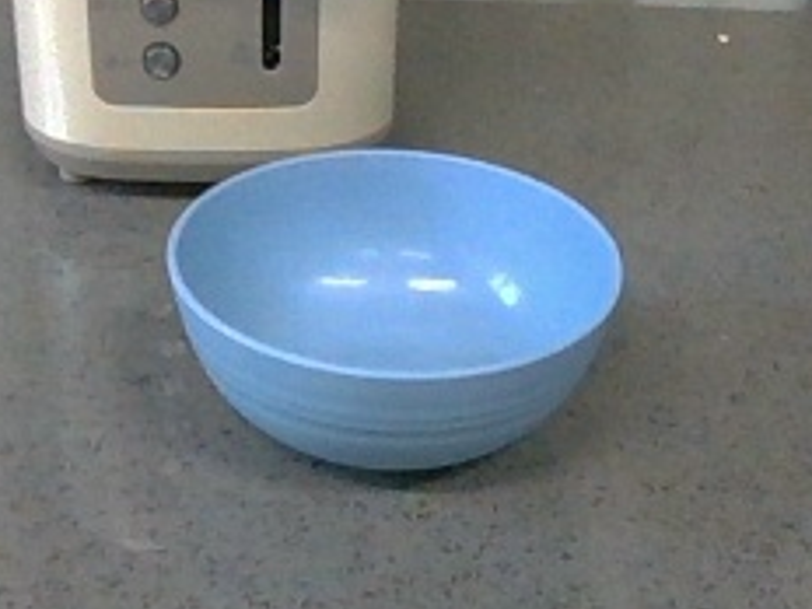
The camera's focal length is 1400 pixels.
59 mm wide hole, the blue bowl pass or not
Return a boolean.

false

